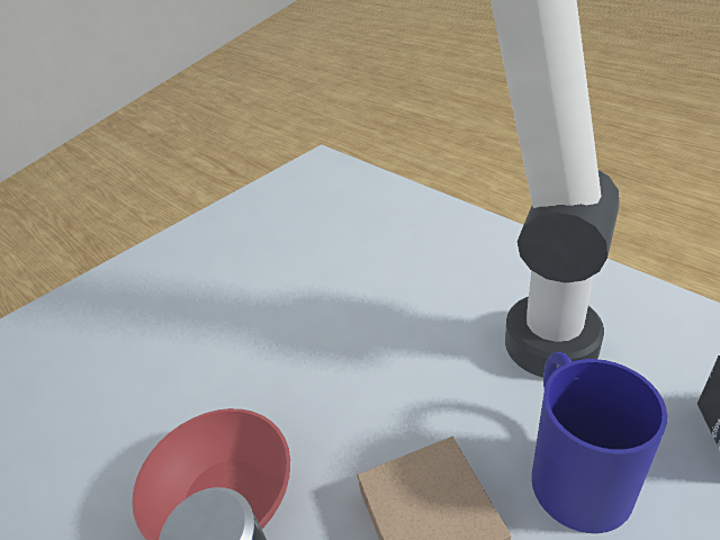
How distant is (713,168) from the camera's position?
191.3 centimetres

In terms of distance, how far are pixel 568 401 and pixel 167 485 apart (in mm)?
329

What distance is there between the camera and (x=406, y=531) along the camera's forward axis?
0.396 m

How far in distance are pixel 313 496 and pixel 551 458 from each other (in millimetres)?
192

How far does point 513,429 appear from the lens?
0.481m

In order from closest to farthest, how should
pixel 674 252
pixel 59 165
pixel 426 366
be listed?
1. pixel 426 366
2. pixel 674 252
3. pixel 59 165

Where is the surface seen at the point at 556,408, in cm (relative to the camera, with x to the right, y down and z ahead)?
(14.9, 10.5, 42.2)

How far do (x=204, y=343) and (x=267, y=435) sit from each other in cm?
16.9

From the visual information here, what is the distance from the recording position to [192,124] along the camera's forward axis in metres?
2.714

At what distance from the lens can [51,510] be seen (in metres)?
0.473

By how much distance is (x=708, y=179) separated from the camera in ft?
6.125

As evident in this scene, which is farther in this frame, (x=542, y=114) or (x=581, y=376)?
(x=581, y=376)

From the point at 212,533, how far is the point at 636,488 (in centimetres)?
27.7

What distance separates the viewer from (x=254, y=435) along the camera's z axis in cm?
48.2

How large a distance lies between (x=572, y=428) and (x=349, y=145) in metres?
2.025

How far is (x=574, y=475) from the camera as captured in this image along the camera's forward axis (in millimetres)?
371

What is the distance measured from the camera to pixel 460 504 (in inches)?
15.99

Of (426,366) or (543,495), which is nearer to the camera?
(543,495)

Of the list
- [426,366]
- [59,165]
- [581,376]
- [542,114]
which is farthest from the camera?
[59,165]

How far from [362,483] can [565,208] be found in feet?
0.843

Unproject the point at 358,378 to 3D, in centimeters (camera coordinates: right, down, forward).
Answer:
(-0.2, 10.6, 54.3)

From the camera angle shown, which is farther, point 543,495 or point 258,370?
point 258,370

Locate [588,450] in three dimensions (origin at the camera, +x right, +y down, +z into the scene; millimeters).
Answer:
(142, 112, 347)
